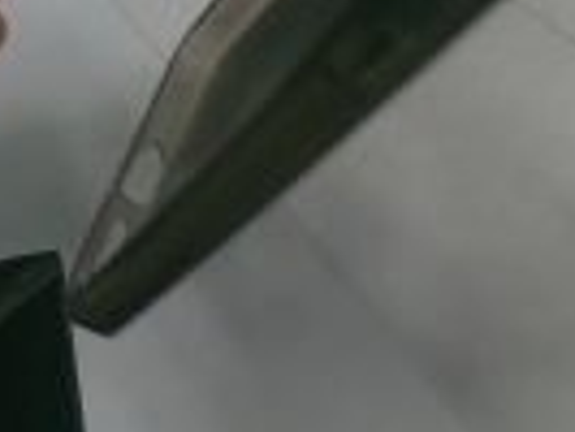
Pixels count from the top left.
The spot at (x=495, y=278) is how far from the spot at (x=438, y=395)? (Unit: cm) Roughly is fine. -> About 3 centimetres, straight-line.
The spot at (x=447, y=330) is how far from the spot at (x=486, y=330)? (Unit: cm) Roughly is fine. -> About 1 centimetre, straight-line.
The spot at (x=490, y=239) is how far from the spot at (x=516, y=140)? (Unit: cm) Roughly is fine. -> About 3 centimetres, straight-line.
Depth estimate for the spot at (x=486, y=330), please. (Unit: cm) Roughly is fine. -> Roughly 22 centimetres.
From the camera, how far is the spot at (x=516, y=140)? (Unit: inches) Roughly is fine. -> Around 10 inches.
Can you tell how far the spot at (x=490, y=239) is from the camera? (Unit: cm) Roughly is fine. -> Approximately 24 centimetres.
